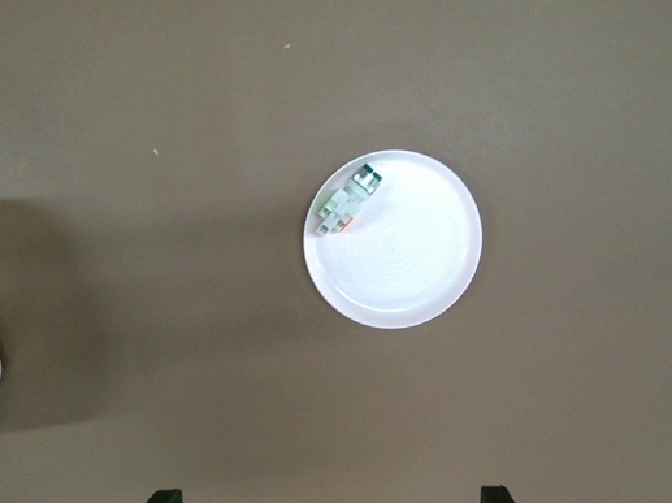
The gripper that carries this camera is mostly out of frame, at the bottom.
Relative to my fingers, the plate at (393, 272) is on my right.
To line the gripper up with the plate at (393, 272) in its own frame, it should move 4 cm right and 6 cm up.
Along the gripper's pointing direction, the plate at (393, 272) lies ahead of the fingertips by 39 cm.
